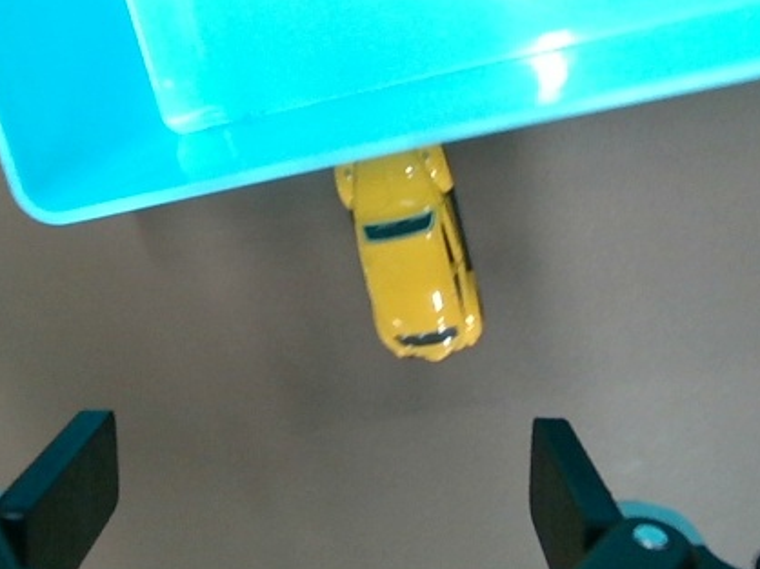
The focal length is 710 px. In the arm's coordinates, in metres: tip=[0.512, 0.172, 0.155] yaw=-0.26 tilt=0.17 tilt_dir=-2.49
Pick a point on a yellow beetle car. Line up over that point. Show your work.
Yellow beetle car: pixel (410, 257)
Where the gripper would land: (377, 271)
Error right in the picture: about 0.014 m
Error up in the picture: about 0.007 m
Picture right, in the arm's axes = (cos(yaw), sin(yaw)) = (cos(-0.26), sin(-0.26)) = (0.966, -0.257)
Picture up, in the arm's axes = (-sin(yaw), cos(yaw)) = (0.257, 0.966)
Move = error right * picture right + error up * picture up = 0.014 * (0.966, -0.257) + 0.007 * (0.257, 0.966) = (0.015, 0.003) m
Target = tip + move = (0.512, 0.172) + (0.015, 0.003) = (0.527, 0.175) m
Distance to move = sqrt(0.015^2 + 0.003^2) = 0.015 m
Lined up before the move (within 0.02 m)? 0.015 < 0.02, so yes
